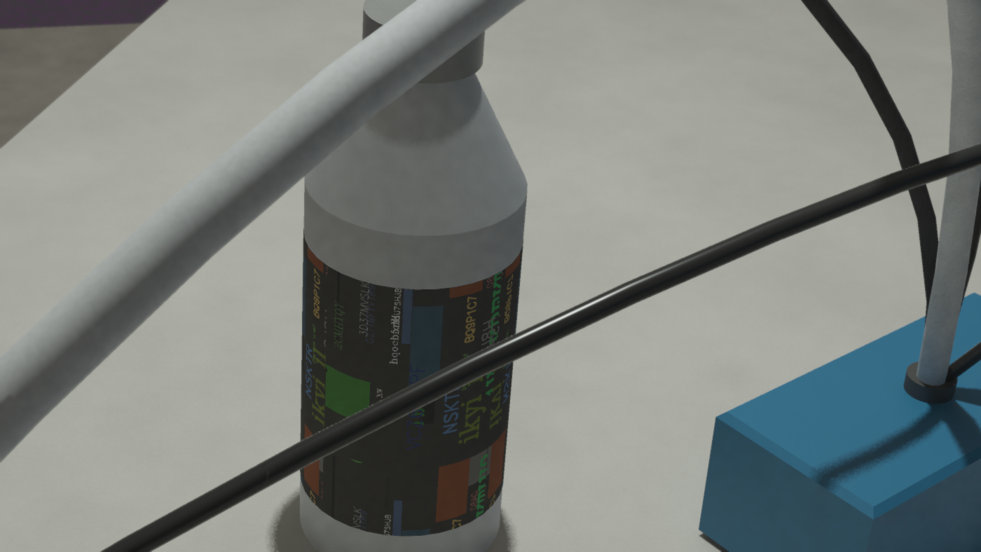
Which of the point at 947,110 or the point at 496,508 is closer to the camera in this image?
the point at 496,508

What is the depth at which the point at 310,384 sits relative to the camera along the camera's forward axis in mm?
494

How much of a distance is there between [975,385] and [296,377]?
20.8cm

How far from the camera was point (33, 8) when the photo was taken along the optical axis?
2.86 meters

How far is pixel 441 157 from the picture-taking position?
453mm

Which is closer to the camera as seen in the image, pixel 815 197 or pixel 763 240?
pixel 763 240

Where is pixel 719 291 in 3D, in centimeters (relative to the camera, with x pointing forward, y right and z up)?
(65.2, 8.0, -0.6)

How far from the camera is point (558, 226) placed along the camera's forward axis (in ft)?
2.25

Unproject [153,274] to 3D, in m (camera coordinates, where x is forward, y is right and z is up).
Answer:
(0.210, -0.038, 0.000)

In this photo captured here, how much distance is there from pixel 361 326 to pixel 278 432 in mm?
105

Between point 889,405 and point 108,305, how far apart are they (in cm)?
34.9

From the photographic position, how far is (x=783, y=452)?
498 millimetres

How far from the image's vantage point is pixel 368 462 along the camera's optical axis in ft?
1.61

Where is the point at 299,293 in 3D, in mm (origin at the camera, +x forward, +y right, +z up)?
(633, -65, -6)

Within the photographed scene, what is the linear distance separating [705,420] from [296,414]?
128 millimetres

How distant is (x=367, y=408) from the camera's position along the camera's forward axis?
0.996 ft

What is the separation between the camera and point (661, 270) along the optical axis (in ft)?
1.06

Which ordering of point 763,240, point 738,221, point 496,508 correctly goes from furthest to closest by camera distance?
point 738,221
point 496,508
point 763,240

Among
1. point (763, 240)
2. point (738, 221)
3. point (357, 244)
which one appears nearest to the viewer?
point (763, 240)

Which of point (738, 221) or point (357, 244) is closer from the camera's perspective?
point (357, 244)

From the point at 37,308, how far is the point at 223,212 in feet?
1.37

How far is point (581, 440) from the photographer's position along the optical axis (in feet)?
1.87

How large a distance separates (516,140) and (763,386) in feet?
0.61
